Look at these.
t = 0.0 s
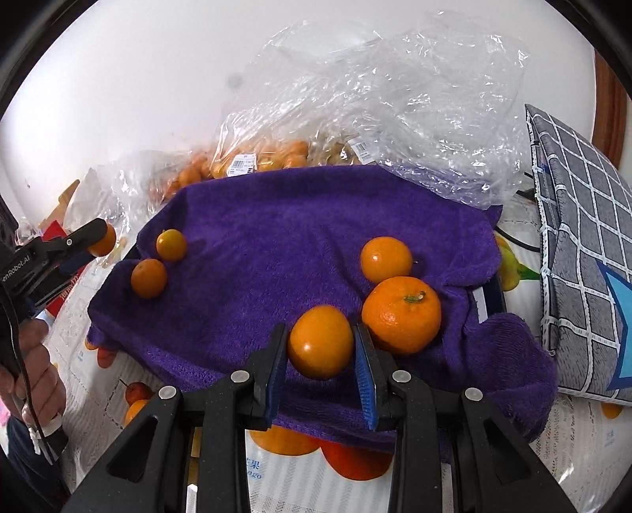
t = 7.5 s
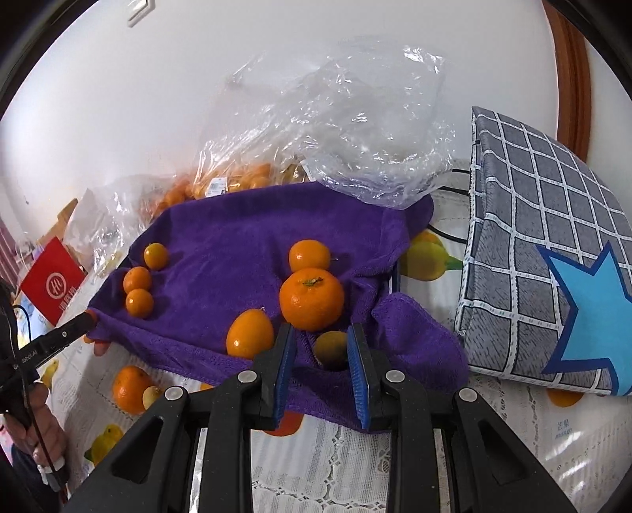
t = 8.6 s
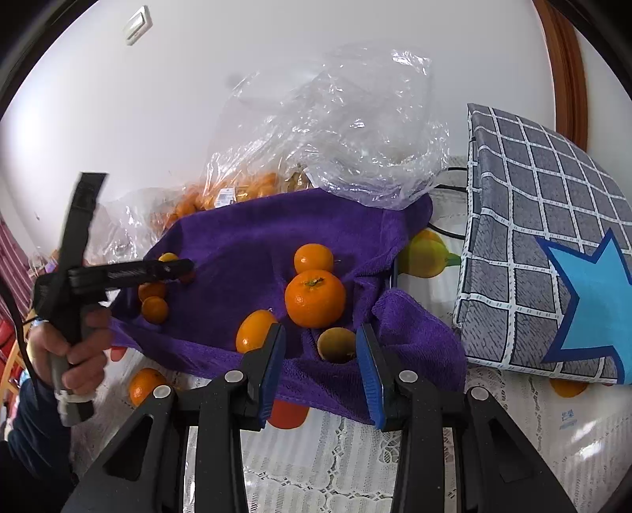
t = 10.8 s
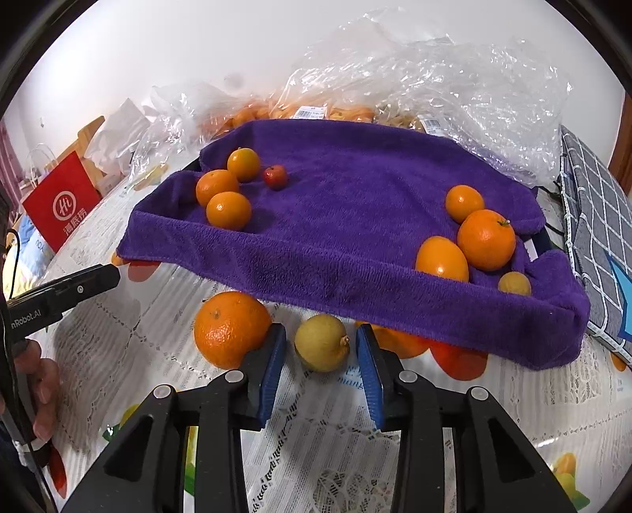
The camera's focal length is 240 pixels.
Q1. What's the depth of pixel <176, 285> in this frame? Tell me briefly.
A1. Estimated at 15.6 cm.

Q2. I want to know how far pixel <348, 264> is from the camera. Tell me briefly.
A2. Roughly 11.2 cm.

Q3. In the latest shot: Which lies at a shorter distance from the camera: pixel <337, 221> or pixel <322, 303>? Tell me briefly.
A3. Pixel <322, 303> is the nearer one.

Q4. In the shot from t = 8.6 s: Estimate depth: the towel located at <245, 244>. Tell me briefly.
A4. 28.5 cm, roughly.

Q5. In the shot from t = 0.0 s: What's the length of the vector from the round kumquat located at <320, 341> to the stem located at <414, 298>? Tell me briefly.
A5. ~4.9 cm

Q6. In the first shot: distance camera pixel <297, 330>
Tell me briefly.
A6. Maybe 10.8 cm.

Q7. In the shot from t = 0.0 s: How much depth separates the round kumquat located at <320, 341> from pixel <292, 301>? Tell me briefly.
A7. 6.4 cm more distance.

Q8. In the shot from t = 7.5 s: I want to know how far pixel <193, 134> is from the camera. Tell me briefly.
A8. 40.5 cm, roughly.

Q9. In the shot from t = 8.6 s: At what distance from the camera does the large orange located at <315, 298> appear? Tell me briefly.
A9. Roughly 15.6 cm from the viewpoint.

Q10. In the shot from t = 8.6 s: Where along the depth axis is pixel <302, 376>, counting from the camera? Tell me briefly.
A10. Depth: 12.0 cm.

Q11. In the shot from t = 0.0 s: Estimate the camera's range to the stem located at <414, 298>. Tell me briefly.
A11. Approximately 11.0 cm.

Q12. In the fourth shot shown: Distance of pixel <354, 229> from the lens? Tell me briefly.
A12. About 17.3 cm.

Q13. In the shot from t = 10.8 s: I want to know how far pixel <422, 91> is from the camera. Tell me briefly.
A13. Looks like 24.1 cm.

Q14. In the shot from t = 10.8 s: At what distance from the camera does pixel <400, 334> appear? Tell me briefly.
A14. Roughly 12.7 cm from the viewpoint.

